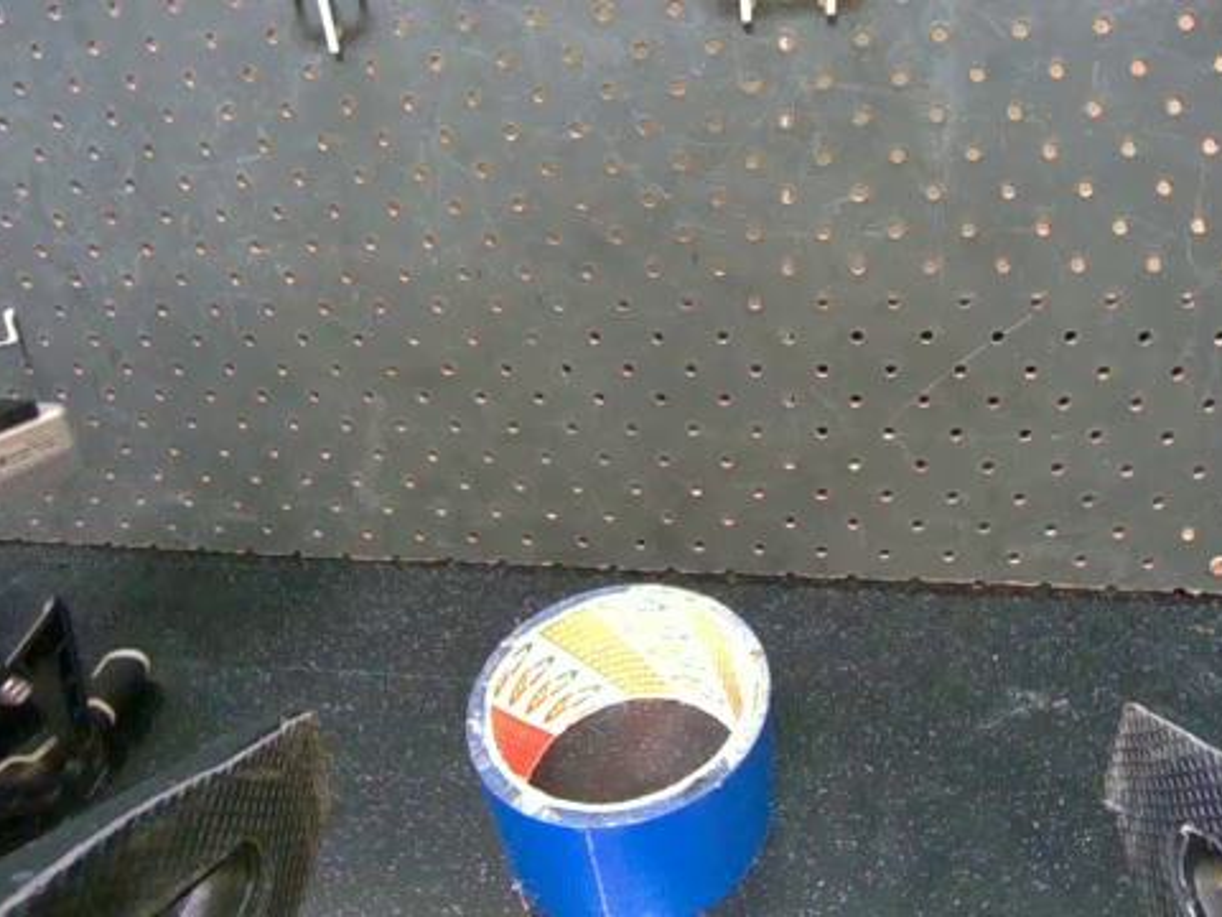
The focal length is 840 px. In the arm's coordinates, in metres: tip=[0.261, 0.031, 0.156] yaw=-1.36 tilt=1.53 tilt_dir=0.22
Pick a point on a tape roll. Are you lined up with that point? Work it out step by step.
Tape roll: pixel (619, 696)
Going straight down, the gripper lands: below the picture
Gap right in the picture: about -0.047 m
Gap up in the picture: about 0.137 m
Picture right, in the arm's axes = (cos(yaw), sin(yaw)) = (cos(-1.36), sin(-1.36)) = (0.209, -0.978)
Picture up, in the arm's axes = (-sin(yaw), cos(yaw)) = (0.978, 0.209)
Move = gap right * picture right + gap up * picture up = -0.047 * (0.209, -0.978) + 0.137 * (0.978, 0.209) = (0.124, 0.075) m
Target = tip + move = (0.261, 0.031) + (0.124, 0.075) = (0.385, 0.106) m
Distance to move = sqrt(0.124^2 + 0.075^2) = 0.145 m
Lined up (within 0.02 m)? 0.145 >= 0.02, so no
